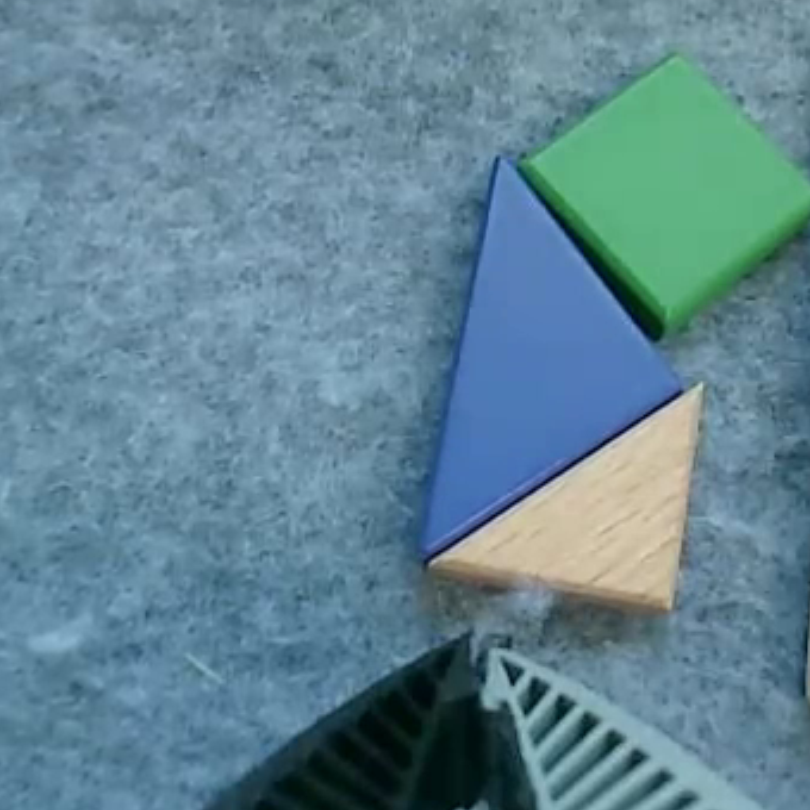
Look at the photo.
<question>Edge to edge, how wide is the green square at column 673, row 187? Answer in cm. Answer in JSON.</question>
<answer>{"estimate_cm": 3.3}</answer>
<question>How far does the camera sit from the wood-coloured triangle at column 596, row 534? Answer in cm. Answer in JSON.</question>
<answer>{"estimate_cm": 14.5}</answer>
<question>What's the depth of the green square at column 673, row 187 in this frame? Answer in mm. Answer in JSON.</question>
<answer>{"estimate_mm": 160}</answer>
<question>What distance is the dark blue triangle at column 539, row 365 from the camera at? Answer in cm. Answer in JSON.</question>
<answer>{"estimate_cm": 15.2}</answer>
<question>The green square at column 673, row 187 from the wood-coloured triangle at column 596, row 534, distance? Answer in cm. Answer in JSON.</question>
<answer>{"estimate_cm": 5.4}</answer>
